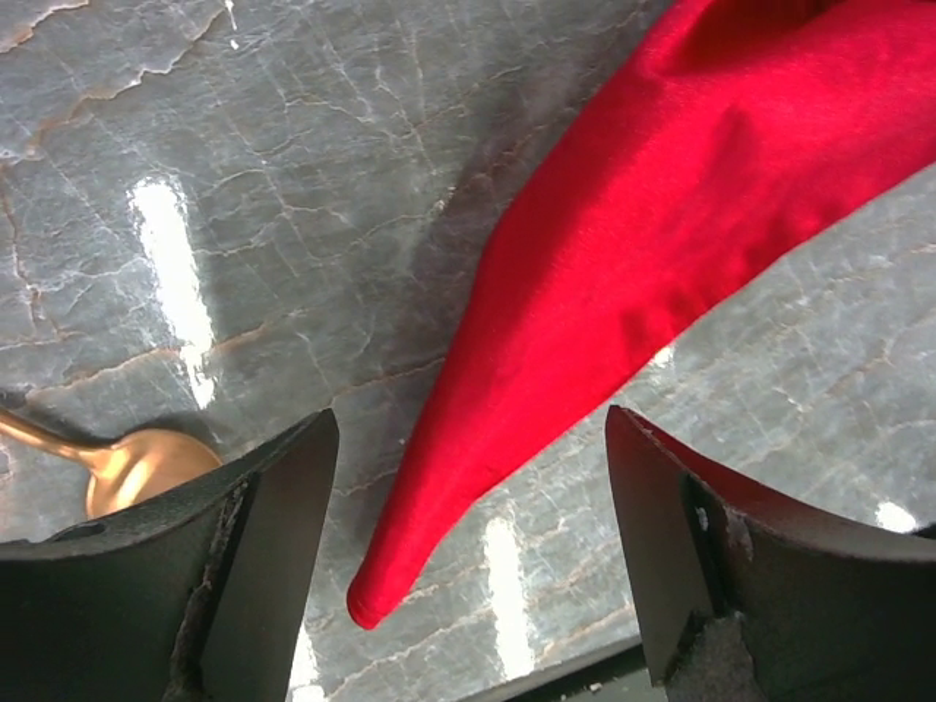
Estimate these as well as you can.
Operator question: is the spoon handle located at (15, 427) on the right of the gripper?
No.
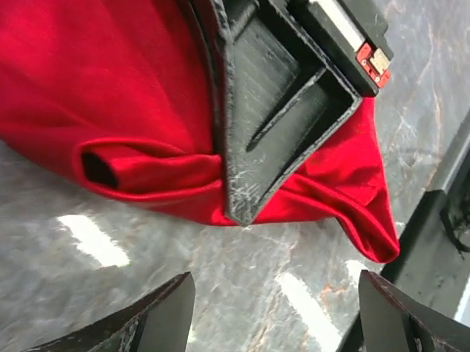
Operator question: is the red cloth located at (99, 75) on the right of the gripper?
No.
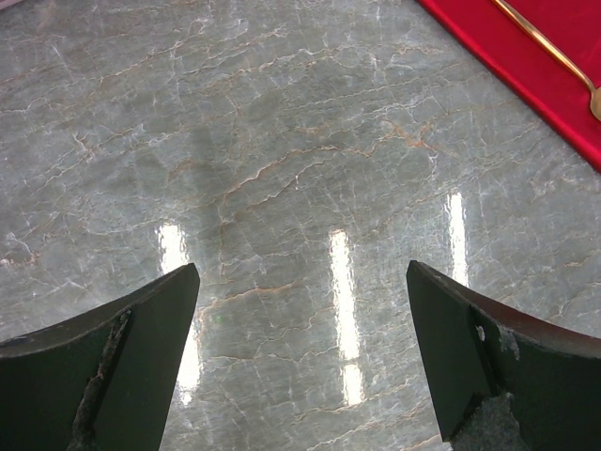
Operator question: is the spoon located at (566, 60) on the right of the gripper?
Yes.
